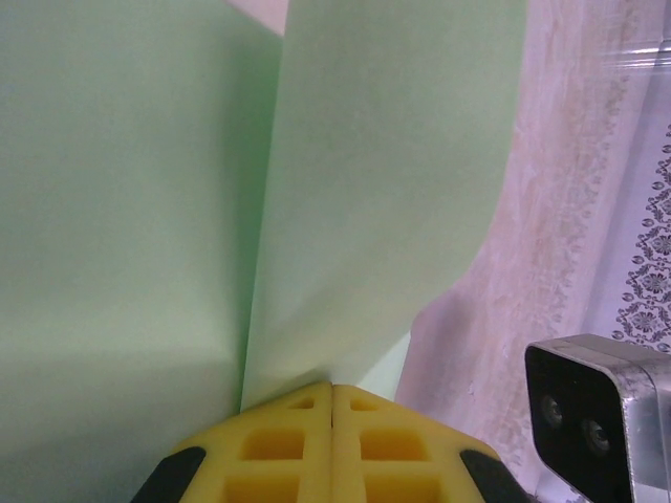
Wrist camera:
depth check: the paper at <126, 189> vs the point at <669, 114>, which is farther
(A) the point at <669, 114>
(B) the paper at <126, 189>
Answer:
(A) the point at <669, 114>
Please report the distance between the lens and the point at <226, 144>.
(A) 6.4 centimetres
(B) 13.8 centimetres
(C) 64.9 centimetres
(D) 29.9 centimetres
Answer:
(A) 6.4 centimetres
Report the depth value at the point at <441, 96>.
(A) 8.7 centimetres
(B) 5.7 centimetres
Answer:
(A) 8.7 centimetres
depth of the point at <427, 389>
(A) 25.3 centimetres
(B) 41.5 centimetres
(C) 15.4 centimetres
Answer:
(C) 15.4 centimetres
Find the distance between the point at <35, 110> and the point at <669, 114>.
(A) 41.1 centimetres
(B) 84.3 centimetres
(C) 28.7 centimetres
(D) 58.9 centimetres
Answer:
(B) 84.3 centimetres
